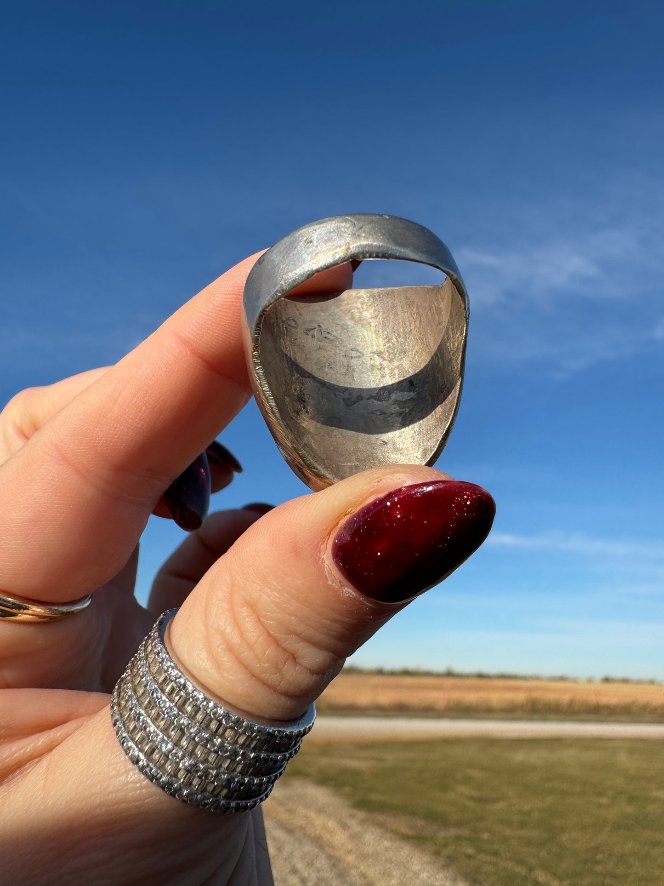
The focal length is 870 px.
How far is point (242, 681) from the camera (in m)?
0.093
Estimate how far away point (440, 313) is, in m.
0.110
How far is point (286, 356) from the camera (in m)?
0.108
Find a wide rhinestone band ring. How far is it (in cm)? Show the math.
Location: (195, 735)
Opposite edges: (120, 680), (272, 787)
Size in the image = √((272 − 120)² + (787 − 680)²) = 186 px
Real size ≈ 2.0 cm
Depth = focal length × real size ÷ size in the image = 870 × 2.0 ÷ 186 = 9.4 cm
